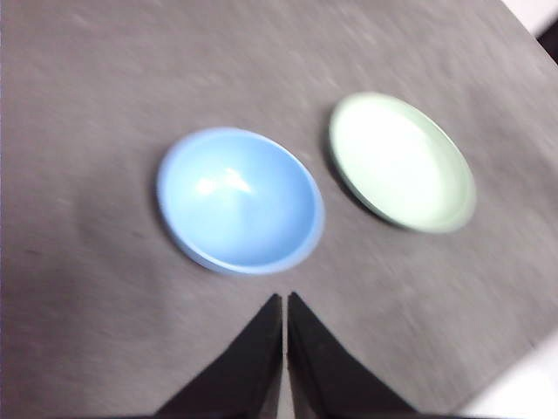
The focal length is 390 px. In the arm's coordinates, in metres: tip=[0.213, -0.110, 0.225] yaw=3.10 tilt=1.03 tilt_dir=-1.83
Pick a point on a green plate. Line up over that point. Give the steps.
Green plate: at (402, 161)
Spot straight below the gripper: (188, 418)
Gap right in the image ~ 0.227 m
Gap up in the image ~ 0.305 m
Image right, in the arm's axes = (cos(yaw), sin(yaw)) = (cos(3.10), sin(3.10)) = (-0.999, 0.042)
Image up, in the arm's axes = (-sin(yaw), cos(yaw)) = (-0.042, -0.999)
Move = gap right * image right + gap up * image up = 0.227 * (-0.999, 0.042) + 0.305 * (-0.042, -0.999) = (-0.240, -0.295) m
Goal = tip + move = (0.213, -0.110) + (-0.240, -0.295) = (-0.027, -0.405) m
Length of the move = sqrt((-0.240)**2 + (-0.295)**2) = 0.380 m
Lined up already (within 0.02 m)? 0.380 >= 0.02, so no
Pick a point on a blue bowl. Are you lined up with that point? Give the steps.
Blue bowl: at (238, 199)
Spot straight below the gripper: (188, 418)
Gap right in the image ~ 0.017 m
Gap up in the image ~ 0.184 m
Image right, in the arm's axes = (cos(yaw), sin(yaw)) = (cos(3.10), sin(3.10)) = (-0.999, 0.042)
Image up, in the arm's axes = (-sin(yaw), cos(yaw)) = (-0.042, -0.999)
Move = gap right * image right + gap up * image up = 0.017 * (-0.999, 0.042) + 0.184 * (-0.042, -0.999) = (-0.025, -0.183) m
Goal = tip + move = (0.213, -0.110) + (-0.025, -0.183) = (0.188, -0.293) m
Length of the move = sqrt((-0.025)**2 + (-0.183)**2) = 0.185 m
Lined up (within 0.02 m)? 0.185 >= 0.02, so no
